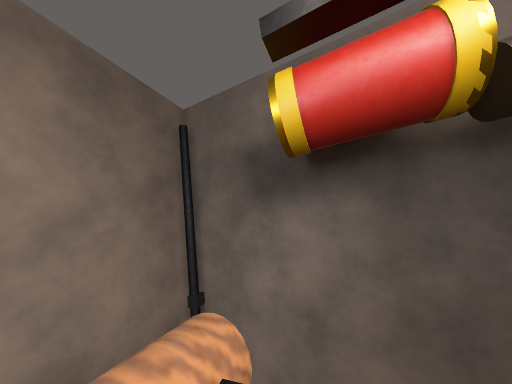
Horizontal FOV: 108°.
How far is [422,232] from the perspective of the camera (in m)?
0.908

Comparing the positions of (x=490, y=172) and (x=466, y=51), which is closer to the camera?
(x=466, y=51)

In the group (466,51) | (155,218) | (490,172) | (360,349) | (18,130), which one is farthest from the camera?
(155,218)

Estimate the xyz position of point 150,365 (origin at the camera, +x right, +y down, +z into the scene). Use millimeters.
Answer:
(-169, 278, 298)

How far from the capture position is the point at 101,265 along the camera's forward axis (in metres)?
0.897

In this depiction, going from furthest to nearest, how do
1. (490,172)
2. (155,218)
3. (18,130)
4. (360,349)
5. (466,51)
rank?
(155,218), (360,349), (490,172), (18,130), (466,51)

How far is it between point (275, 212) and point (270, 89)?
731 millimetres

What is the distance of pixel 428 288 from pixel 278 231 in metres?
0.770

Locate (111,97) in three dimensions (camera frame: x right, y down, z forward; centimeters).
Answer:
(-84.6, -55.3, 108.7)

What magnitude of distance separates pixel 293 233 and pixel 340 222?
0.280 metres

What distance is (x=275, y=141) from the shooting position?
1266mm

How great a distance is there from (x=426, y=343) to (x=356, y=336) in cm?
29.2

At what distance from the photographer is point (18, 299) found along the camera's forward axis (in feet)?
2.159

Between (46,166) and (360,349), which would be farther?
(360,349)

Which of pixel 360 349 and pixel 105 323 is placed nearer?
pixel 105 323

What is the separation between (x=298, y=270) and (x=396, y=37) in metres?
1.113

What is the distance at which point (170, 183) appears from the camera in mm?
1370

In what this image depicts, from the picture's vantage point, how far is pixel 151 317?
3.509 ft

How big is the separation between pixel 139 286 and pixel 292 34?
4.553 ft

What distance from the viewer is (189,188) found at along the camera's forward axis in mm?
1453

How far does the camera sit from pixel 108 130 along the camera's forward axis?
103.8 centimetres

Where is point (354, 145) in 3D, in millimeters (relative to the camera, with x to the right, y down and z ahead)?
(566, -267, 1067)

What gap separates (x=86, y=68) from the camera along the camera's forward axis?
39.08 inches
